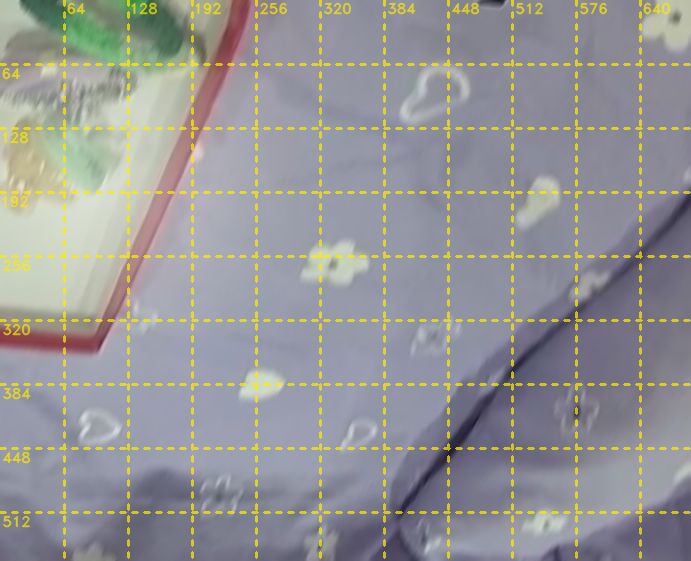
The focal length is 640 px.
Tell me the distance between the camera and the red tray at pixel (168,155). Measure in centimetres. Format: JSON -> {"estimate_cm": 29.5}
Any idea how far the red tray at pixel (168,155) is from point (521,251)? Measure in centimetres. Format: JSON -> {"estimate_cm": 26.8}
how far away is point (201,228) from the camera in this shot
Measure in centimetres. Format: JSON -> {"estimate_cm": 35.9}
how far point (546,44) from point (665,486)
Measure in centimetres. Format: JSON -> {"estimate_cm": 45.5}
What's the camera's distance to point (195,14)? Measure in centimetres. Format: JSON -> {"estimate_cm": 24.0}
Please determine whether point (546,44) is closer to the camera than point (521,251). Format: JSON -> {"estimate": true}
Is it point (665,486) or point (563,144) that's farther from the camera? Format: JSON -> {"estimate": "point (665,486)"}
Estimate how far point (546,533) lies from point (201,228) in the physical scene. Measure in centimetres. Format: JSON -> {"estimate_cm": 48.3}
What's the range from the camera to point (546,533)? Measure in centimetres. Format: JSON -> {"estimate_cm": 60.7}
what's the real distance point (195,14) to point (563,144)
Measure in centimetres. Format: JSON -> {"estimate_cm": 23.3}
